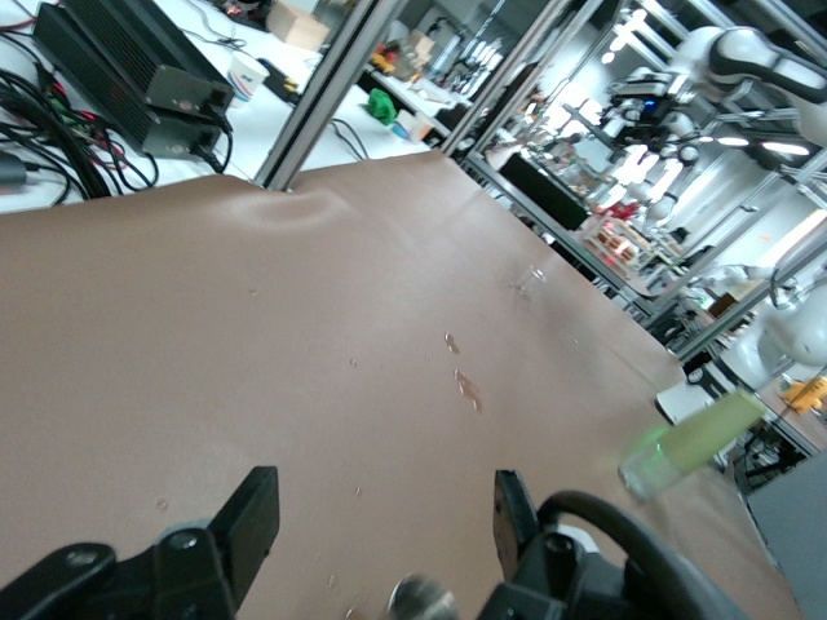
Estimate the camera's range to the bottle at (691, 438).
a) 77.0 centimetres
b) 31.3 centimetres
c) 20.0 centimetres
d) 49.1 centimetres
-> a)
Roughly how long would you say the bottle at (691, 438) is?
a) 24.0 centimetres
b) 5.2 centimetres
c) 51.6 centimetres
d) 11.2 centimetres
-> a)
